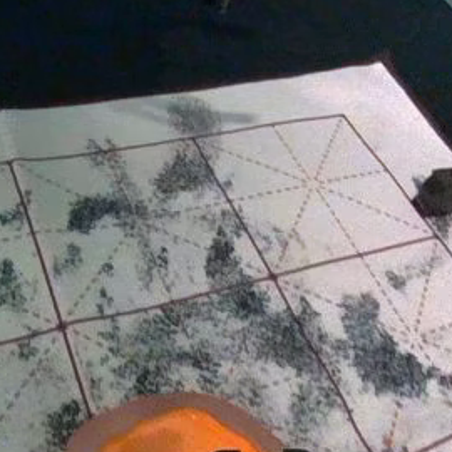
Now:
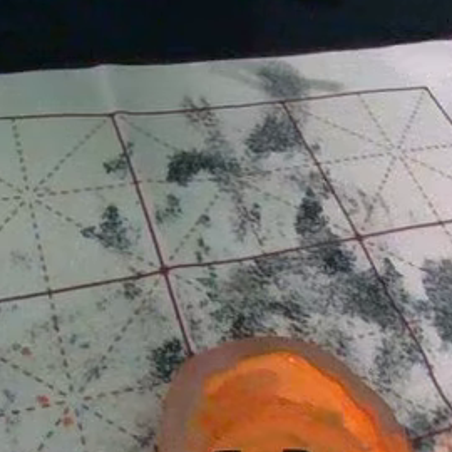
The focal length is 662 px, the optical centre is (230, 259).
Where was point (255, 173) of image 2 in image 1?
[163, 215]
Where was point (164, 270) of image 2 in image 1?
[62, 326]
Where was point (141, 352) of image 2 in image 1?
[35, 418]
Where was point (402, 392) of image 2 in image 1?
[320, 441]
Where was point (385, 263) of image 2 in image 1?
[301, 302]
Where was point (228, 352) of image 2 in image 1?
[131, 412]
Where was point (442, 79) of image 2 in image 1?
[359, 105]
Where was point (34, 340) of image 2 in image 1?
out of view
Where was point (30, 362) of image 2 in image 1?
out of view
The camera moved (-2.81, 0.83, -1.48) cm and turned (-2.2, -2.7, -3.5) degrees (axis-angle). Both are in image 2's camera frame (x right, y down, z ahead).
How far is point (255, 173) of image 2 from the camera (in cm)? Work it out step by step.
Match in image 1: (163, 215)
Lens distortion: small
Without the rotation = (163, 215) rotated by (2.2, 2.7, 3.5) degrees = (198, 187)
Parallax in x = 198 - 255 = -57 px
Pixels from centre = 198 - 230 = -32 px
Depth = (focal length × move right - pixels from centre × move ahead) / parallax = (662 × (-2.81) - (-32) × (-1.48)) / (-57) = (-1860.22 - 47.36) / (-57) = -1907.58 / (-57) = 33.5 cm
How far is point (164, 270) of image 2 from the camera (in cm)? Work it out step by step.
Match in image 1: (62, 326)
Lens distortion: small
Without the rotation = (62, 326) rotated by (2.2, 2.7, 3.5) degrees = (92, 291)
Parallax in x = 92 - 164 = -72 px
Pixels from centre = 92 - 230 = -138 px
Depth = (focal length × move right - pixels from centre × move ahead) / parallax = (662 × (-2.81) - (-138) × (-1.48)) / (-72) = (-1860.22 - 204.24) / (-72) = -2064.46 / (-72) = 28.7 cm
